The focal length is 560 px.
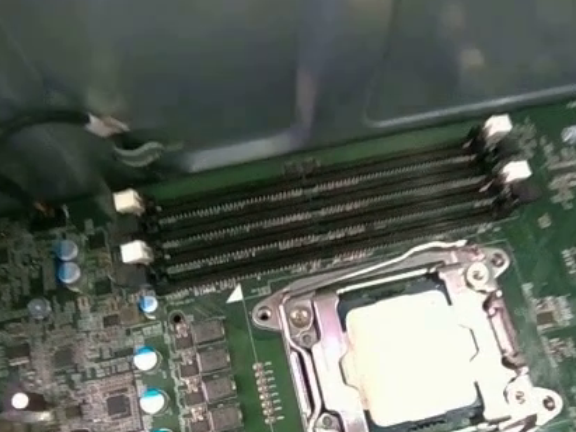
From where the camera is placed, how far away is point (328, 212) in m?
0.223

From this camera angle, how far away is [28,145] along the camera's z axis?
183 millimetres

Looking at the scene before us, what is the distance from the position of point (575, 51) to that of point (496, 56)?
0.035 m

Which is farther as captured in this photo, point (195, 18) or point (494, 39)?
point (494, 39)

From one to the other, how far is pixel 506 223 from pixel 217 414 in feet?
0.444

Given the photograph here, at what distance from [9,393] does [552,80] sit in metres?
0.244

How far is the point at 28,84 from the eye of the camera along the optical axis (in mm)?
161

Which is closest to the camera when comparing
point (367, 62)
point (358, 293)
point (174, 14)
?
point (174, 14)

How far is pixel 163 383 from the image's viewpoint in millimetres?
197

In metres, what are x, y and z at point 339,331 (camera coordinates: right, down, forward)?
(0.019, 0.042, 0.200)

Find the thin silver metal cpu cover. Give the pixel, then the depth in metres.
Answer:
(501, 326), 0.203 metres

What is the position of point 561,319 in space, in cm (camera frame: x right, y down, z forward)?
(10.5, 4.0, 21.1)

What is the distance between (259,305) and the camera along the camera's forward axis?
0.681ft

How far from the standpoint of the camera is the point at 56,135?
18.3 centimetres

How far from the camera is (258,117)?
0.208 m

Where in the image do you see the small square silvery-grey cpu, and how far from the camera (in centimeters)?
[409, 352], 19.7 centimeters

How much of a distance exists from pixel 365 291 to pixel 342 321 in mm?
16

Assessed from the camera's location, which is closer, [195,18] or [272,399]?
[195,18]

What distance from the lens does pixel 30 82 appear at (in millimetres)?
160
